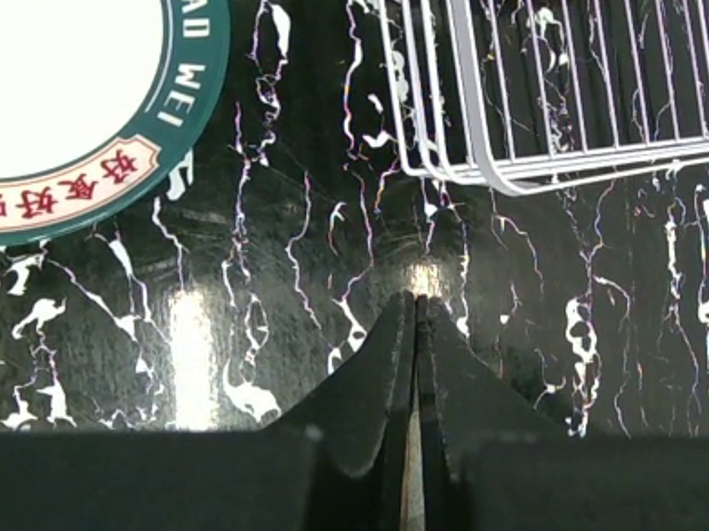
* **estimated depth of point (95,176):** 0.313 m
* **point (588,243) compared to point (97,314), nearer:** Point (97,314)
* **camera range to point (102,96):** 0.321 m
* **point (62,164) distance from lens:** 0.313 m
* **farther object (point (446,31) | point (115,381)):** Point (446,31)
